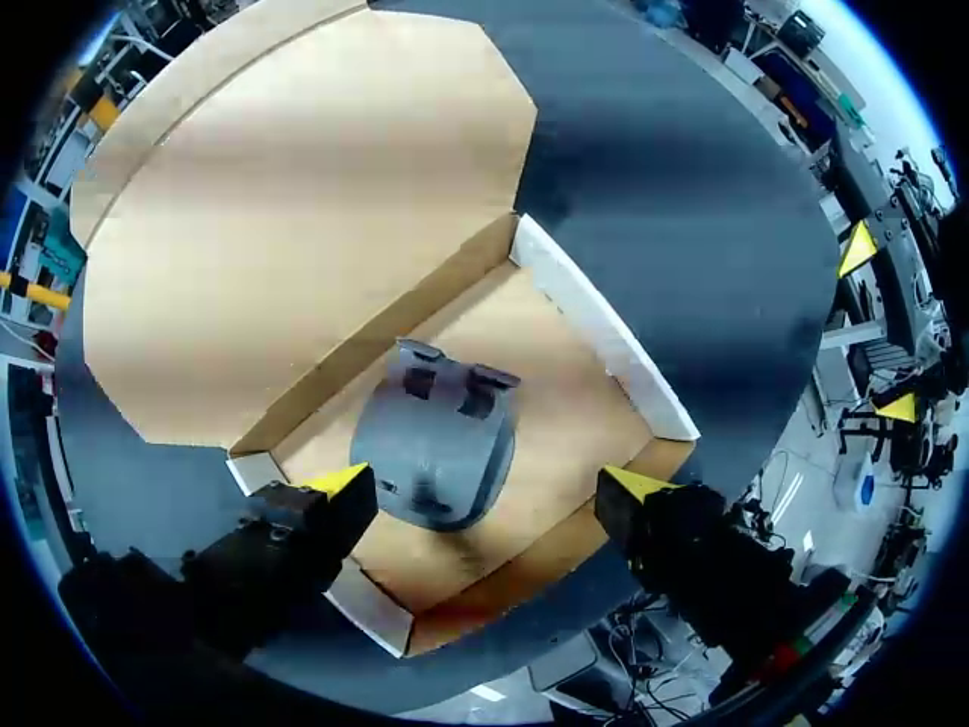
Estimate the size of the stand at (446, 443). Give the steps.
True size ≈ 7.8 cm
Opposite edges: (361, 414), (510, 466)
Size in the image = √((510 − 361)² + (466 − 414)²) = 158 px
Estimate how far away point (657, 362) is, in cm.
17.2
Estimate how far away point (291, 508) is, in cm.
6.1
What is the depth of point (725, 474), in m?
0.17
